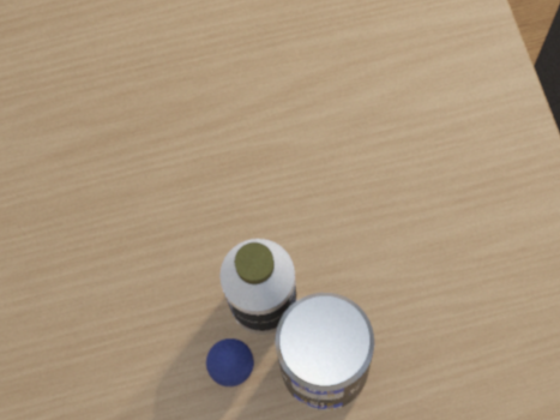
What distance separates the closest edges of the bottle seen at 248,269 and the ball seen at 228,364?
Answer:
0.5 inches
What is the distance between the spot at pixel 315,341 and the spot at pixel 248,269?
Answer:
2.9 inches
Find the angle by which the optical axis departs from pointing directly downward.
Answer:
19 degrees
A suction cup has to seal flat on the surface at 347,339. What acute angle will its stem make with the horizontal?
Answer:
90 degrees
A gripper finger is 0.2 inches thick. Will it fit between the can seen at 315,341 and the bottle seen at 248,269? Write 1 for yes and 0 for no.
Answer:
1
